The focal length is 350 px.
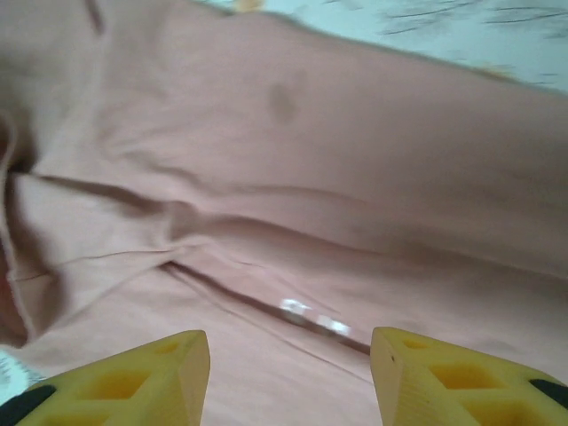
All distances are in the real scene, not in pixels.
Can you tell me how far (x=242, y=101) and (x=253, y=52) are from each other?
0.029 m

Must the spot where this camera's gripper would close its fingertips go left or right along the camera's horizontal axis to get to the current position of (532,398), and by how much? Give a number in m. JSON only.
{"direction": "right", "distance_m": 0.040}

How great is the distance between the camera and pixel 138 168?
0.212 meters

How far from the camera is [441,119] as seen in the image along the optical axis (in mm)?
165

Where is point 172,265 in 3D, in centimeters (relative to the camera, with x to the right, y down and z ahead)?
(-6.5, 3.0, 19.8)

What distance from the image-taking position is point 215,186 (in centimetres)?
19.5

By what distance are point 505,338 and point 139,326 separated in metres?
0.188

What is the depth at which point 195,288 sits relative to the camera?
0.193 meters

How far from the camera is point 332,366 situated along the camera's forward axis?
168mm

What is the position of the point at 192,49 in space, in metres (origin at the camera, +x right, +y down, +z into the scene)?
(-0.057, -0.099, 0.208)

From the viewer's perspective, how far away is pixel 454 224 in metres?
0.158

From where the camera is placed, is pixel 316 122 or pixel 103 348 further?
pixel 103 348

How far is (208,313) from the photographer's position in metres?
0.189

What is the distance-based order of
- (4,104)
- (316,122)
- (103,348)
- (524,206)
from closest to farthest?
(524,206) → (316,122) → (103,348) → (4,104)

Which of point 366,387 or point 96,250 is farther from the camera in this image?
point 96,250

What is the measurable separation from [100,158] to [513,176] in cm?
23.2

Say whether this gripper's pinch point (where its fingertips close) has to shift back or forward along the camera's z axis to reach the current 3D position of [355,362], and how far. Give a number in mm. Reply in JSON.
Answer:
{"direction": "forward", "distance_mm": 72}

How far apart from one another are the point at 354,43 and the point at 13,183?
0.241 m

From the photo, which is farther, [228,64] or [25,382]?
[25,382]

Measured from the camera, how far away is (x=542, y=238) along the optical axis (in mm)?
148

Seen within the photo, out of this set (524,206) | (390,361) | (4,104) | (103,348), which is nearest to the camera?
(390,361)

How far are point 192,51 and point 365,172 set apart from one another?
0.128 meters

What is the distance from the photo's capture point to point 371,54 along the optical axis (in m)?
0.177

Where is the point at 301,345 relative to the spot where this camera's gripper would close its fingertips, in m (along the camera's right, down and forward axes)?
(0.006, 0.031, 0.080)

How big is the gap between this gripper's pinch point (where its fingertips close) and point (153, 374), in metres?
0.037

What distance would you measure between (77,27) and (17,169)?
107 millimetres

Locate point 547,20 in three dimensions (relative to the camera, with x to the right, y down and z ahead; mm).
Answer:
(118, -87, 156)
